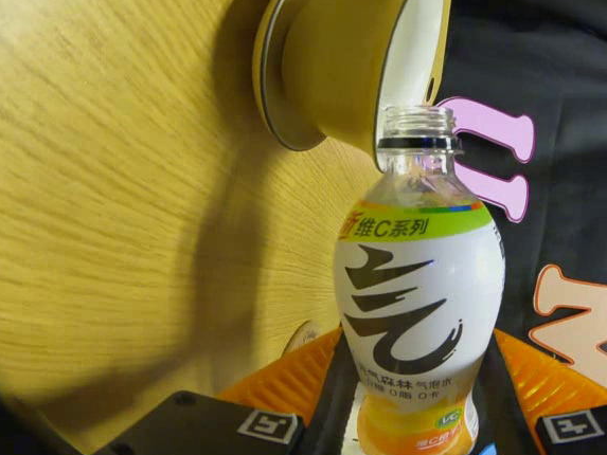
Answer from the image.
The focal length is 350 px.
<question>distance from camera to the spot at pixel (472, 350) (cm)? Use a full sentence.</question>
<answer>Seen from the camera, the spot at pixel (472, 350) lies at a depth of 10.4 centimetres.</answer>
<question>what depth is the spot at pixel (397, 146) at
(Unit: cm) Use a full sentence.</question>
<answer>In camera coordinates, the spot at pixel (397, 146) has a depth of 10.9 centimetres.</answer>
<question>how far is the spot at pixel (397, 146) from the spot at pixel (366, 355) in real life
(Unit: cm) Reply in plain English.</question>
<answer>Straight-line distance, the spot at pixel (366, 355) to the spot at pixel (397, 146): 8.6 centimetres.</answer>
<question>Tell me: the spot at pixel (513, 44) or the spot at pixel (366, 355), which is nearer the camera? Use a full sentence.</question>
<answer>Of the two, the spot at pixel (513, 44) and the spot at pixel (366, 355), the one nearest the camera is the spot at pixel (366, 355).</answer>
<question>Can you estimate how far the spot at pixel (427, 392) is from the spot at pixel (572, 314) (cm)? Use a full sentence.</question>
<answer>The straight-line distance between the spot at pixel (572, 314) and the spot at pixel (427, 392) is 66.2 centimetres.</answer>
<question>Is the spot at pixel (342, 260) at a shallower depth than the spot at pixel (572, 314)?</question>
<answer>Yes</answer>
